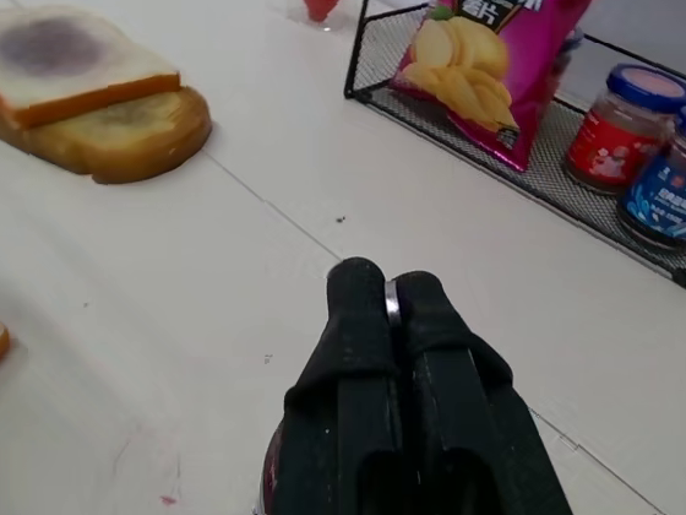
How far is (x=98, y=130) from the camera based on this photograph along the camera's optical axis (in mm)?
268

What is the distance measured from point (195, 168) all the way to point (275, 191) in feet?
0.168

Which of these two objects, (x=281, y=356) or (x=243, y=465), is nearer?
(x=243, y=465)

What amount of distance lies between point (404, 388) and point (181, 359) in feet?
0.501

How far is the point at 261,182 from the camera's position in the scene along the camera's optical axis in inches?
11.72

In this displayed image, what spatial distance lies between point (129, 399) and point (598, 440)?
0.203m

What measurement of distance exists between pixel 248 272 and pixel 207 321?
3.6 cm

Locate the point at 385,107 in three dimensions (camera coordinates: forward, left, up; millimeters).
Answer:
(387, -34, 121)

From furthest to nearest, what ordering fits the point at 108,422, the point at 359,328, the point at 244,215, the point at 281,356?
the point at 244,215
the point at 281,356
the point at 108,422
the point at 359,328

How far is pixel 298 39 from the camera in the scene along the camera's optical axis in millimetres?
460

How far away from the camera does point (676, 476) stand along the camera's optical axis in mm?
211

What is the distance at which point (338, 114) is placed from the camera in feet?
1.231

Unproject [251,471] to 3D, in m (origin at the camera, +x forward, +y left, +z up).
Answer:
(0.176, 0.034, -0.079)

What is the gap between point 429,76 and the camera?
36.0 cm

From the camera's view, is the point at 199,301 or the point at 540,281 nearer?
the point at 199,301

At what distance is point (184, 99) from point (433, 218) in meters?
0.177

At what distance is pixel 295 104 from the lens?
14.66 inches

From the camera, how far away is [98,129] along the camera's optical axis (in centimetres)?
26.9

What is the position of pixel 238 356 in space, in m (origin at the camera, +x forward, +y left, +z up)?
(0.209, 0.046, -0.043)

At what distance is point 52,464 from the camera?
0.535ft

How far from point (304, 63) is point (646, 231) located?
303 mm

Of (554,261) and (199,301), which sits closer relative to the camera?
(199,301)

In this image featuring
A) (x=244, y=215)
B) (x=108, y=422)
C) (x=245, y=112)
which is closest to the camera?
(x=108, y=422)
